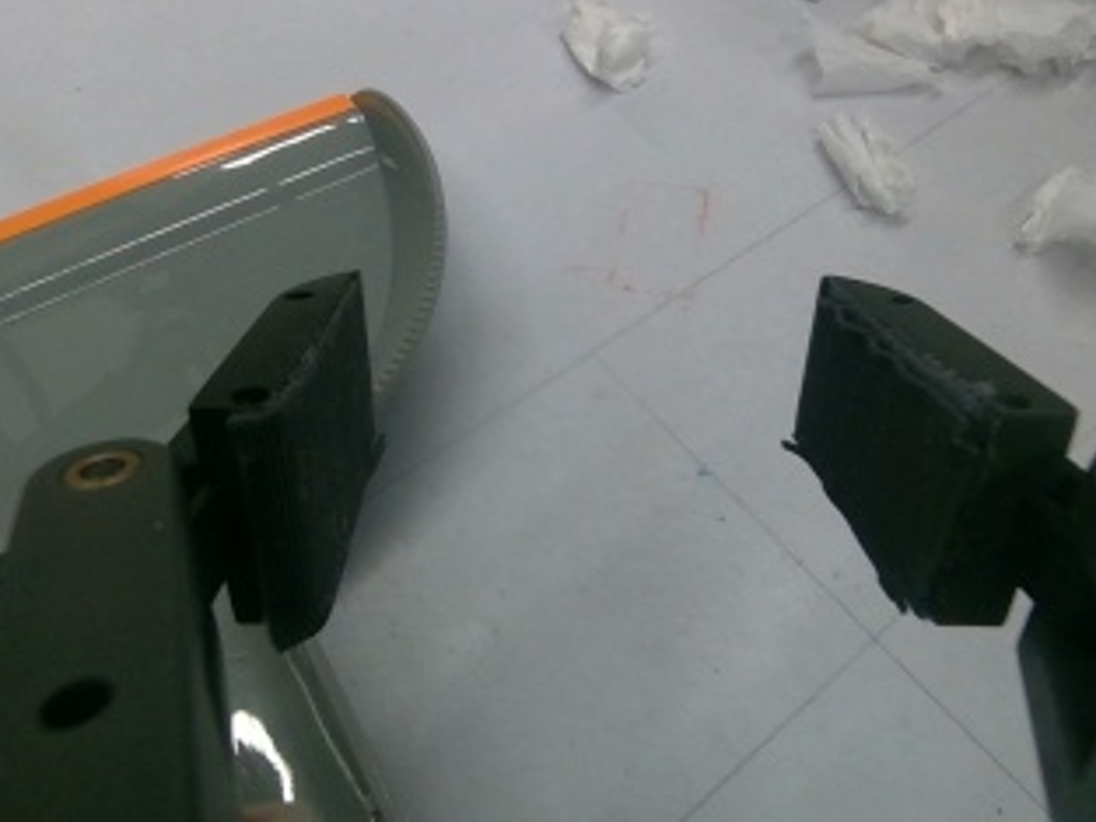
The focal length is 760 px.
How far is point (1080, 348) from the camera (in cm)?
19.3
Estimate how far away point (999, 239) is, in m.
0.213
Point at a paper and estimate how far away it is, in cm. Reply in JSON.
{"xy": [607, 36], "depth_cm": 26.5}
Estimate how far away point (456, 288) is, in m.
0.209
